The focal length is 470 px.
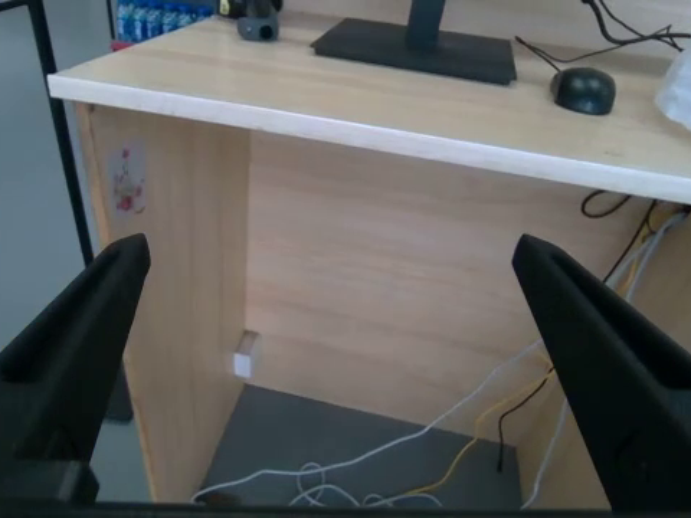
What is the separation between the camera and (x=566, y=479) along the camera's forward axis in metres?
0.93

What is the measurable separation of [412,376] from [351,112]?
81.6 centimetres

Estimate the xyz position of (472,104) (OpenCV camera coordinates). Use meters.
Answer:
(0.112, -0.138, 0.430)

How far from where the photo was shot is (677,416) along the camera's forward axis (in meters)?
0.08

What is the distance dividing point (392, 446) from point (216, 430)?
16.26 inches

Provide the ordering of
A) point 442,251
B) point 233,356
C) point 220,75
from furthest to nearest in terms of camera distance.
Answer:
point 233,356 → point 442,251 → point 220,75

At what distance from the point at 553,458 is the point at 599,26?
796 millimetres

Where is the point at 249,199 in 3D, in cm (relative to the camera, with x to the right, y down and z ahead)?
(-18.4, -11.3, 87.4)

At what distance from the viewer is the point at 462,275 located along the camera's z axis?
2.997ft

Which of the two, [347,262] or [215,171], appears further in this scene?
[347,262]

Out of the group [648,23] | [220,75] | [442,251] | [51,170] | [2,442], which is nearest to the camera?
[2,442]

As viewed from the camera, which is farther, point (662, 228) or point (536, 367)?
point (536, 367)

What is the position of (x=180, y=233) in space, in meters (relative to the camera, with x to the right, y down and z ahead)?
(-0.237, -0.036, 0.646)

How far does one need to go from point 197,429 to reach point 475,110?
2.619 ft

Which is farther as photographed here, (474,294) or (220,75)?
(474,294)

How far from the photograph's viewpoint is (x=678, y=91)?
1.430 feet

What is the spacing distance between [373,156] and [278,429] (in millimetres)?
693

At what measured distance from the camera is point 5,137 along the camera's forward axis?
1.92 meters

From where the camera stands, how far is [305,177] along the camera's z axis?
0.83 metres

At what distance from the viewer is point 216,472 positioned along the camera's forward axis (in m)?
1.02

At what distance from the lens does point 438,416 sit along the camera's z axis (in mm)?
1159

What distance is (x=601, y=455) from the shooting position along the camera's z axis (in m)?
0.10

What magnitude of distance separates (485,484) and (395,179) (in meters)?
0.73
